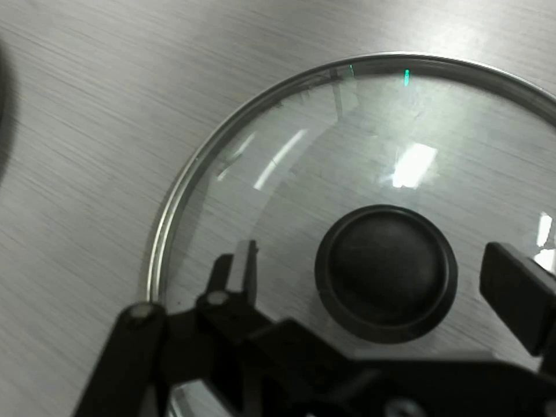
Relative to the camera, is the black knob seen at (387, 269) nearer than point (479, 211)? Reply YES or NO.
YES.

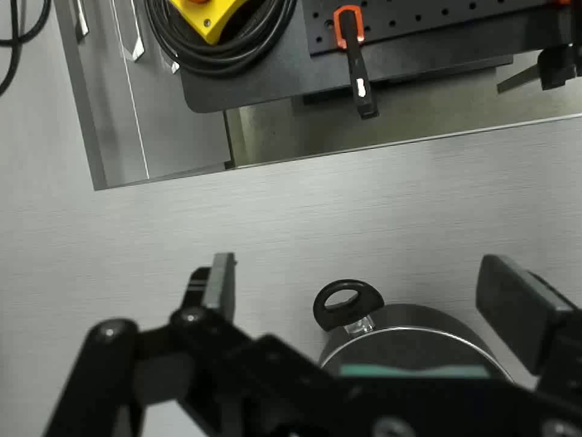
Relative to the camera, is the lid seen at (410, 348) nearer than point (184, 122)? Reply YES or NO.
YES.

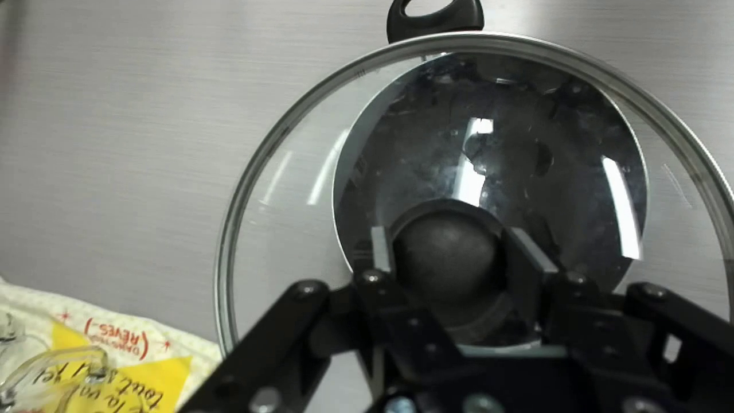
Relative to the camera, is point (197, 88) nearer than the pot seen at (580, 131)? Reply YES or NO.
NO.

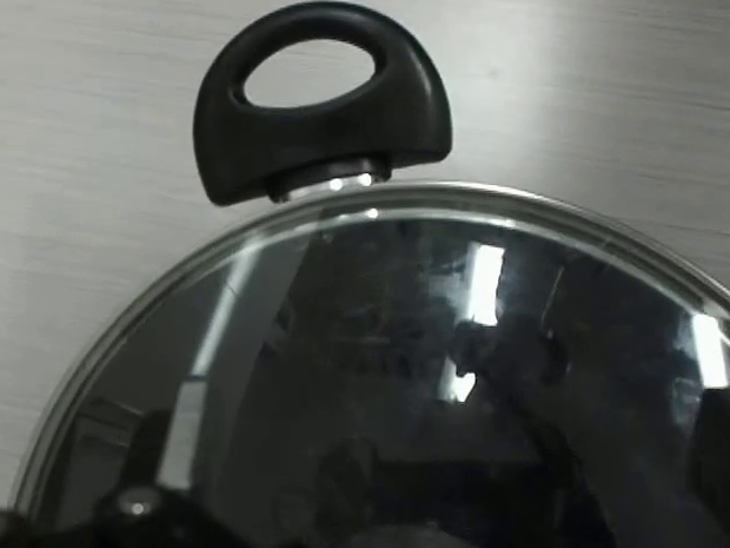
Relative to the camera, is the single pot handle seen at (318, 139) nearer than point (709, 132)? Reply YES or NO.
YES.

